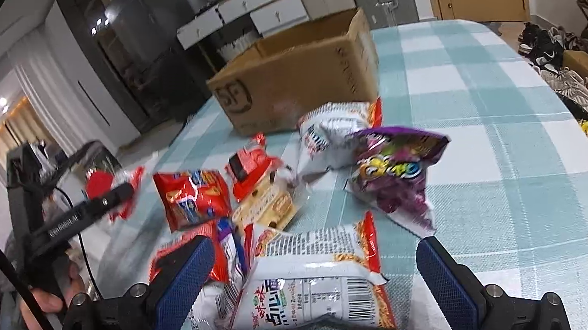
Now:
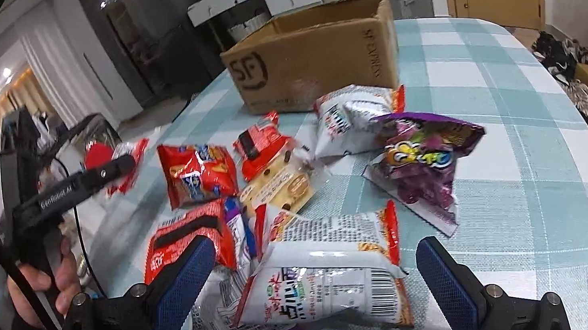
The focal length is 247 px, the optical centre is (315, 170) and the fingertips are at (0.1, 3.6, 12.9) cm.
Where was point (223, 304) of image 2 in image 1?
[219, 316]
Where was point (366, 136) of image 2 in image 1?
[345, 151]
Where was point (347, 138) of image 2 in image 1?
[327, 155]
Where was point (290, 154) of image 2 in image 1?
[274, 175]
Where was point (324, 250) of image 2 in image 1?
[303, 262]
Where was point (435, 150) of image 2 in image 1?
[404, 161]
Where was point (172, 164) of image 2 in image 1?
[167, 190]
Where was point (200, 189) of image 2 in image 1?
[195, 212]
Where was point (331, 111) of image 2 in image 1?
[309, 131]
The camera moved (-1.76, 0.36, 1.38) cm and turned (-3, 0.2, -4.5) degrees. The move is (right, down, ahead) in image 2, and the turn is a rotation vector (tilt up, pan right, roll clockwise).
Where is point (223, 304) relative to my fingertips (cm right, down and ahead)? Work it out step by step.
Same point in image 1: (219, 316)
Lens distortion: too large to triangulate
Depth by eye ≈ 14.0 cm
Right of the camera ≈ -6.2 cm
Down from the camera ≈ 9.0 cm
From the fingertips = (right, down, depth) - fingertips = (-6.2, 9.0, 14.0) - (0.1, 3.6, 12.9) = (-6.3, 5.4, 1.1) cm
Would the fingertips close on that exact spot? no
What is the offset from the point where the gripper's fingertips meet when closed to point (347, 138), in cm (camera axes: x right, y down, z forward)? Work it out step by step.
Same point in image 1: (327, 155)
Lens distortion: small
Corrected for the turn = (327, 155) rotated by (3, -0.2, 4.5) degrees = (328, 143)
Shift in x = 328 - 347 = -19 px
Pixels from centre = 328 - 315 = 13 px
Depth = (focal length × move right - pixels from centre × move ahead) / shift = (247 × (-1.76) - 13 × 1.38) / (-19) = (-434.72 - 17.94) / (-19) = -452.66 / (-19) = 23.8 cm
Right of the camera = (x - centre x) × depth / focal length = (347 - 315) × 23.8 / 247 = 3.1 cm
Down from the camera = (y - centre y) × depth / focal length = (138 - 170) × 23.8 / 247 = -3.1 cm
From the fingertips = (right, down, depth) - fingertips = (3.1, -3.1, 23.8) - (0.1, 3.6, 12.9) = (3.0, -6.7, 10.9) cm
Would the fingertips close on that exact spot? no
